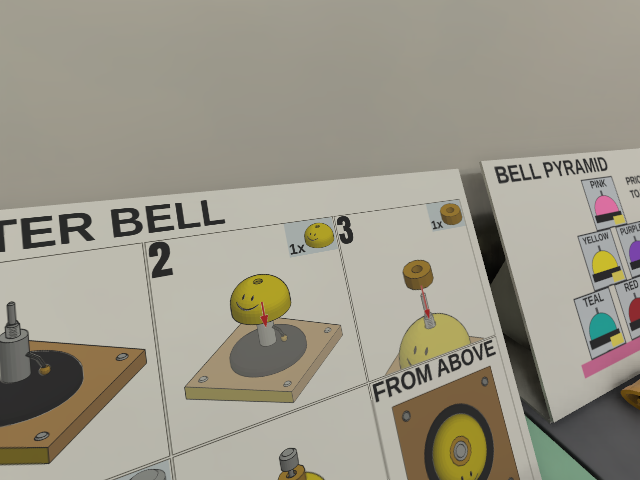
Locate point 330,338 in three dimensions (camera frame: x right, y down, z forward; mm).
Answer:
(8, 74, 199)

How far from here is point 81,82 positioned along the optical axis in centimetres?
20.3

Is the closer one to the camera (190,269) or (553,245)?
(190,269)

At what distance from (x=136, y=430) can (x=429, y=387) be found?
0.206m

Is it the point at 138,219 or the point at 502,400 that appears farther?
the point at 502,400

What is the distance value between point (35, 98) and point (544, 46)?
1.774ft

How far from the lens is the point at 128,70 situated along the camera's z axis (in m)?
0.210

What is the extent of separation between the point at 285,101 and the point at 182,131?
0.099m

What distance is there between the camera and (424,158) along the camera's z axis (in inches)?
13.27

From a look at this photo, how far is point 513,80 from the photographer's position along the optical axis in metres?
0.344

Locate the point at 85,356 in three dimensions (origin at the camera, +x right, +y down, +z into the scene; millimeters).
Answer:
(-137, 68, 155)

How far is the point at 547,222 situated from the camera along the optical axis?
1.104ft

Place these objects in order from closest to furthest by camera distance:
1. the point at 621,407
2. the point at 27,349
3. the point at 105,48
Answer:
the point at 27,349 → the point at 105,48 → the point at 621,407

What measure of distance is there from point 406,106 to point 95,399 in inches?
14.44

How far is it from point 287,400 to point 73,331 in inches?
5.40

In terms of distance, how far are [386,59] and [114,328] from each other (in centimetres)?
33.1

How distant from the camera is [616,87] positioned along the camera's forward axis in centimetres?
41.9

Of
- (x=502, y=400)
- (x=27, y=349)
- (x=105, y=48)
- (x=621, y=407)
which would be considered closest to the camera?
(x=27, y=349)

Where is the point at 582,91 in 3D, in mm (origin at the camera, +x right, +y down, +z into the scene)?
(390, -221, 395)

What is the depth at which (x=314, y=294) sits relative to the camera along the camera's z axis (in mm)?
201

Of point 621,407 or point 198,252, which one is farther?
point 621,407

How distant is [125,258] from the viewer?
0.554 feet

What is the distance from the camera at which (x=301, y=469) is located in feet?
0.586
